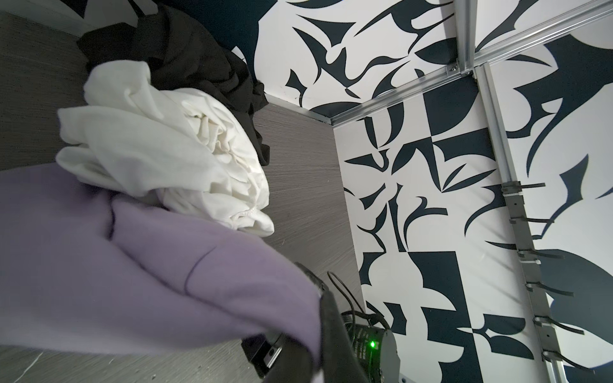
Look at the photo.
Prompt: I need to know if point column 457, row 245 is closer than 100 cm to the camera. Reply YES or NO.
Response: YES

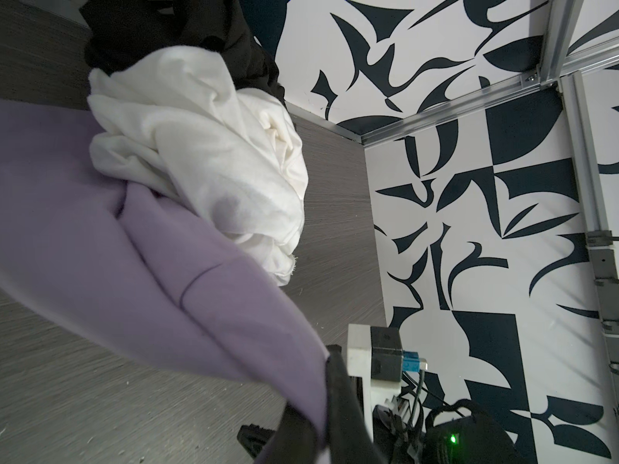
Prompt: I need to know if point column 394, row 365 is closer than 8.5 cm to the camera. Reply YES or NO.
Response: NO

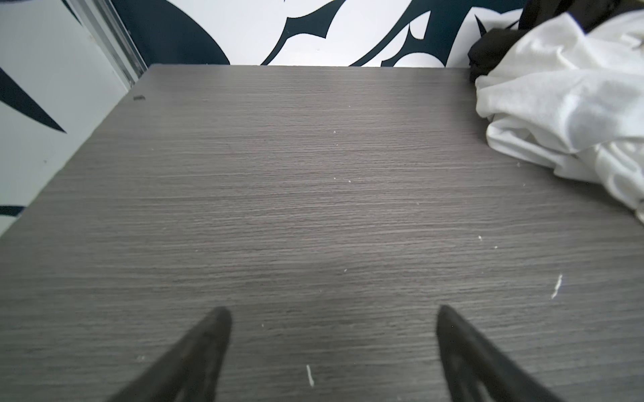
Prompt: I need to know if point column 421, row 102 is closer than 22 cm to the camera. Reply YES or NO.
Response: NO

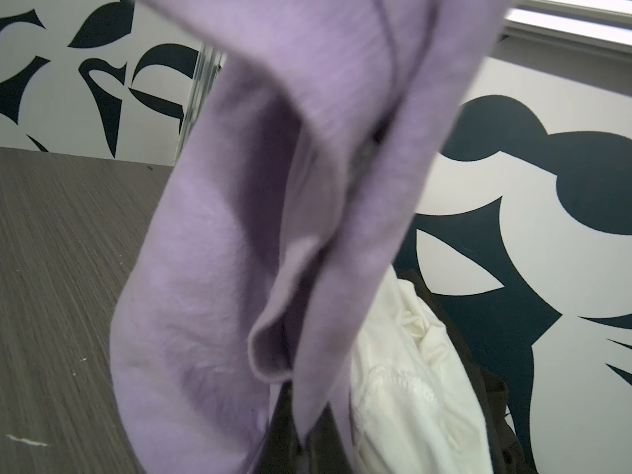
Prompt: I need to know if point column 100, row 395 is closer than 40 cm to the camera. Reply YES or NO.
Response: YES

